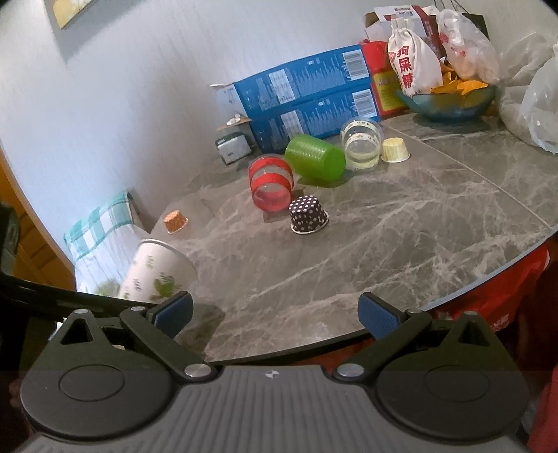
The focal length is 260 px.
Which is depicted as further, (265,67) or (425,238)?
(265,67)

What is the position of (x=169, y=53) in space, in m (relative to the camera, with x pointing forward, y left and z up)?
(0.652, 0.358, 0.598)

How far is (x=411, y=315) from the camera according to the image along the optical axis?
0.285 ft

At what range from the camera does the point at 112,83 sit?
2.206 feet

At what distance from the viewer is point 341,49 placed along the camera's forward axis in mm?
470

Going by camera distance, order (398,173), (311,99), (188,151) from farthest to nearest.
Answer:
(188,151), (311,99), (398,173)

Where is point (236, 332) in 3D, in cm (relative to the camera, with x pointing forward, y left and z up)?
(23.3, 3.9, -9.4)

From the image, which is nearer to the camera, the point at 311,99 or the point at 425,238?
the point at 425,238

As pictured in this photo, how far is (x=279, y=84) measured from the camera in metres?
0.52

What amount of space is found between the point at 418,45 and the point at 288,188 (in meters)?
0.42

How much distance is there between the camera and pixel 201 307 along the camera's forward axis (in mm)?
281

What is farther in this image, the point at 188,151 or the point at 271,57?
the point at 188,151

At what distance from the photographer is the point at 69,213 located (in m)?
0.93

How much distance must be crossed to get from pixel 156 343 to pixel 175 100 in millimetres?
888

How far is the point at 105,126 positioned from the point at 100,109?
6.9 centimetres

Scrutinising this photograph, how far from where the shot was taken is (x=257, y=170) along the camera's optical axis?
379mm

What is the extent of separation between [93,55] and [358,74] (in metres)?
0.91

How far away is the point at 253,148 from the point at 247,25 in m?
0.42

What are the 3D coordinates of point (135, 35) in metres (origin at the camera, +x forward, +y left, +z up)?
(0.592, 0.485, 0.678)

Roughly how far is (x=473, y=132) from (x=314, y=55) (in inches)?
14.76

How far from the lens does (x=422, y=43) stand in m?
0.36

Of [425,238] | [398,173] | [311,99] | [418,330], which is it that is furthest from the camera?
[311,99]

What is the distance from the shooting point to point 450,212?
0.24 metres
